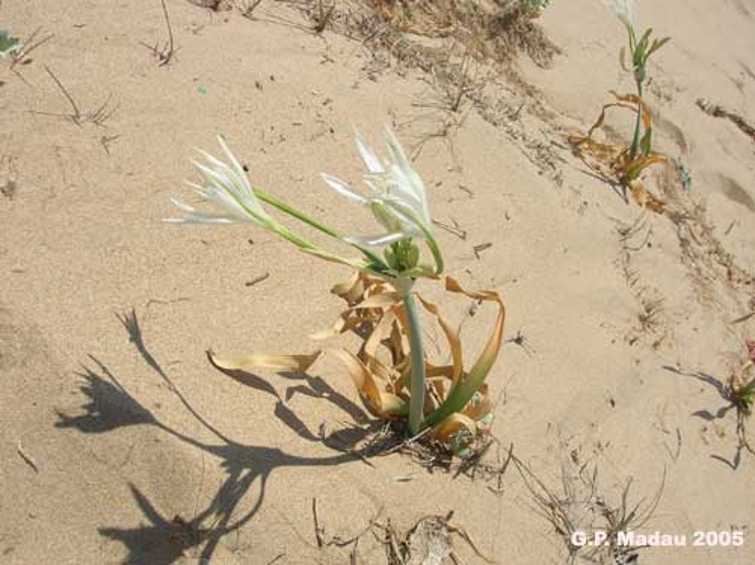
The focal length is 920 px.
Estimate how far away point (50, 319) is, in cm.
102.1
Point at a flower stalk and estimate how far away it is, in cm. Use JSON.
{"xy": [416, 361], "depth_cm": 97.6}
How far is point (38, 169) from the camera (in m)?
1.15
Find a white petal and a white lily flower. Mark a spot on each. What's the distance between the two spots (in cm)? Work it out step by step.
White petal: pixel (200, 221), depth ≈ 82.4 cm
White lily flower: pixel (390, 195), depth ≈ 82.3 cm
Gap across the image ≈ 17.1 cm
Depth gap = 82.4 - 82.3 = 0.1 cm
Distance = sqrt(gap across the image^2 + depth gap^2) = sqrt(17.1^2 + 0.1^2) = 17.1 cm
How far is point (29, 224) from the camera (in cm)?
109.3
